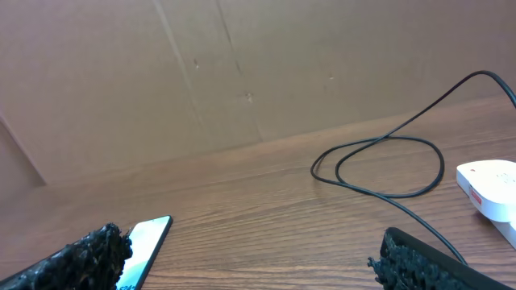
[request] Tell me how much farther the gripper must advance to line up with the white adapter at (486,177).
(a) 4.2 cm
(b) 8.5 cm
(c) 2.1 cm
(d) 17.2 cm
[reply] (d)
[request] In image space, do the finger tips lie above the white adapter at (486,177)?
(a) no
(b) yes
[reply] (a)
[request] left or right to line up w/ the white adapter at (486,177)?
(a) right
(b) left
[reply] (a)
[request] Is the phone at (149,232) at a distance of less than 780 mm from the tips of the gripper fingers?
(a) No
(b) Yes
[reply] (b)
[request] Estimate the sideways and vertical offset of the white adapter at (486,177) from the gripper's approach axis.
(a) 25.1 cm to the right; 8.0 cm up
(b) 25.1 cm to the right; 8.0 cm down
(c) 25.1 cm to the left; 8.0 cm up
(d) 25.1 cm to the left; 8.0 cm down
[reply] (b)
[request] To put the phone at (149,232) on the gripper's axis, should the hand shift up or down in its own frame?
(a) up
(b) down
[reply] (b)
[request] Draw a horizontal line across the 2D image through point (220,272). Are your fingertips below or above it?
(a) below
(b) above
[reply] (b)
